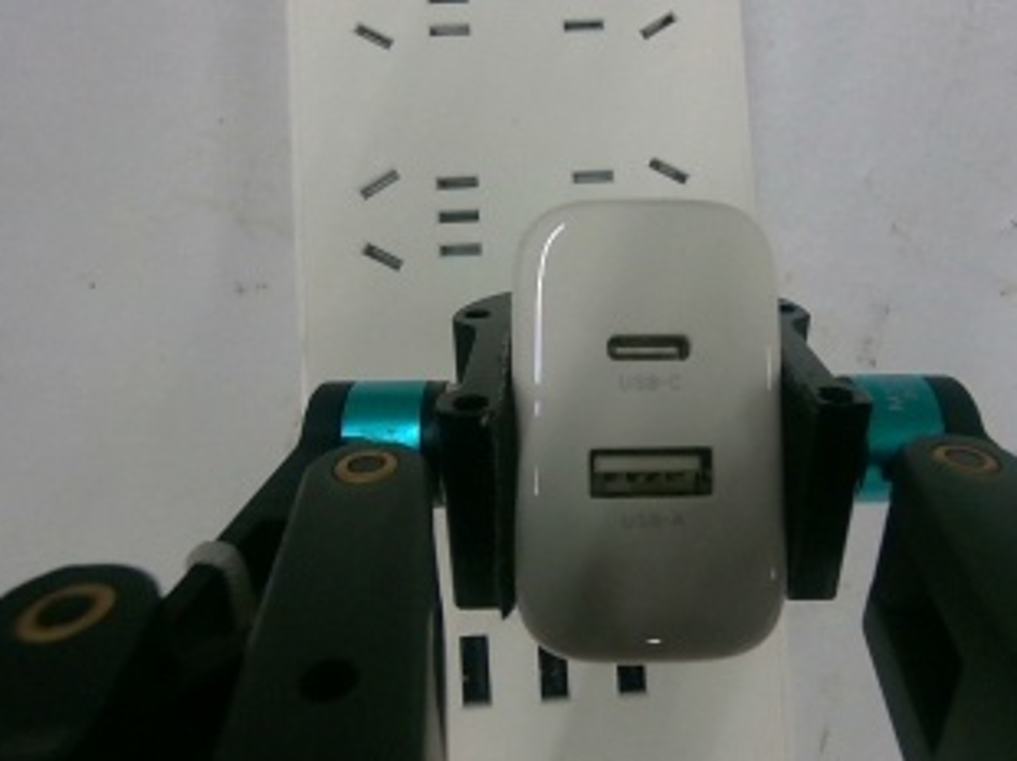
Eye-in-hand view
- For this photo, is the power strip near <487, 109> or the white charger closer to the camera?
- the white charger
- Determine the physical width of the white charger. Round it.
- roughly 3 centimeters
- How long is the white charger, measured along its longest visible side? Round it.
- roughly 6 centimeters
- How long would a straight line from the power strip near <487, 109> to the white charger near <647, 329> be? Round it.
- roughly 7 centimeters
